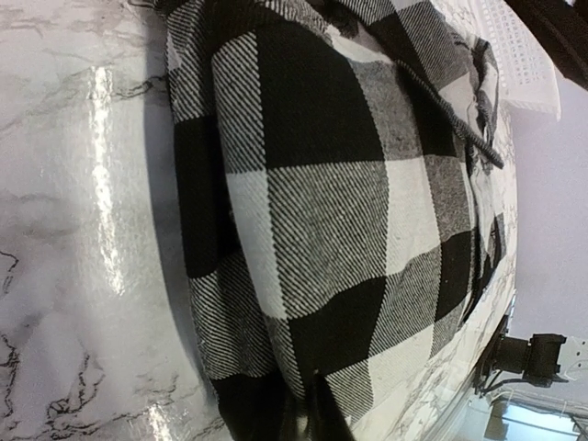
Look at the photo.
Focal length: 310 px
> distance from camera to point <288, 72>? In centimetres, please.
About 6.6 cm
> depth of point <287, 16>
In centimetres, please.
About 7.0 cm
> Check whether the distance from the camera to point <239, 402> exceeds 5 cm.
Yes
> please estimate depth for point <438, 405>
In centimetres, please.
About 27.4 cm
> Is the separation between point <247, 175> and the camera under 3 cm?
No
